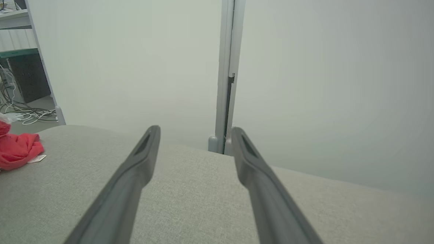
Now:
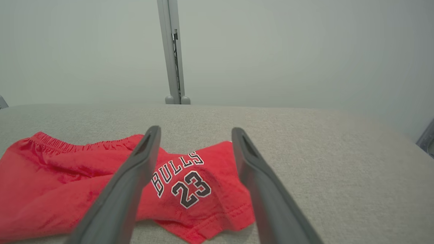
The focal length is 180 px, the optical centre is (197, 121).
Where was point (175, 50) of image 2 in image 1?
[228, 93]
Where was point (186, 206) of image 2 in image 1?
out of view
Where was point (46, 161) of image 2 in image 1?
hidden
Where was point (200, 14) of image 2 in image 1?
[263, 61]
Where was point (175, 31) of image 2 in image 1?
[233, 75]
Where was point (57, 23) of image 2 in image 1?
[123, 54]
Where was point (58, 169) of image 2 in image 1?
hidden
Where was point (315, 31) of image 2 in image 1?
[397, 95]
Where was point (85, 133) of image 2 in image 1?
hidden
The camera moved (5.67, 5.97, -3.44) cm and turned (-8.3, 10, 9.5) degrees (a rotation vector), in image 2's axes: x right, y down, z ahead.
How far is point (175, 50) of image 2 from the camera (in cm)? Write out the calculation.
Same point in image 1: (228, 93)
Lens distortion: small
Corrected for the turn = (228, 93) rotated by (8.3, -10, -9.5) degrees = (190, 64)
Parallax in x = 190 - 175 = 15 px
Pixels from centre = 190 - 197 = -7 px
Depth = (focal length * move right - pixels from centre * move ahead) / parallax = (180 * 5.67 - (-7) * (-3.44)) / 15 = (1020.6 - 24.08) / 15 = 996.52 / 15 = 66.4 cm
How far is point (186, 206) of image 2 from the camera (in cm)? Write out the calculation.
Same point in image 1: out of view, so can't triangulate
Estimated depth ≈ 18.5 cm
